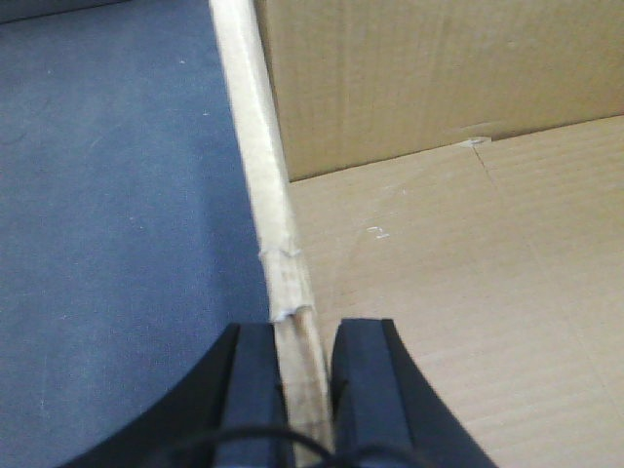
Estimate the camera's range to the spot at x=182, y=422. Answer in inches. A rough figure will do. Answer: Around 3 inches.
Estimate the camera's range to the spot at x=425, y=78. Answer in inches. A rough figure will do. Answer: Around 11 inches.
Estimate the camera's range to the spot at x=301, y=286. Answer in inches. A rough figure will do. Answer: Around 4 inches.
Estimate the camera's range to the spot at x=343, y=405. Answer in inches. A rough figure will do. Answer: Around 3 inches.
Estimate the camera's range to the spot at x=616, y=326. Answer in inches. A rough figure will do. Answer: Around 11 inches.
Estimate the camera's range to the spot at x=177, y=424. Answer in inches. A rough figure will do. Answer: Around 3 inches.
